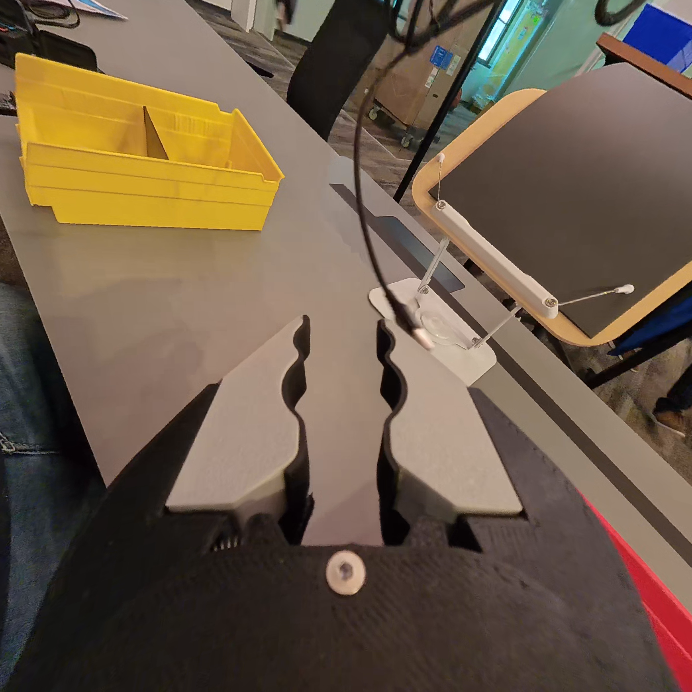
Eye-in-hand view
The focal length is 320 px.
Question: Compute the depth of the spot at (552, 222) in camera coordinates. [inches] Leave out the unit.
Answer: 16.3

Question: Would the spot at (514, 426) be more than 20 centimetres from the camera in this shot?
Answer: No

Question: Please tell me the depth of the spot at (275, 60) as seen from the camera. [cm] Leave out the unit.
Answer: 383.3

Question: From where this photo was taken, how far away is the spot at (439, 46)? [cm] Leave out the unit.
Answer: 304.2

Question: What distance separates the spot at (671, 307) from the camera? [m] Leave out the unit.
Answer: 1.483

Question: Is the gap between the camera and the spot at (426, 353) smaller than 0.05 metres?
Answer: No

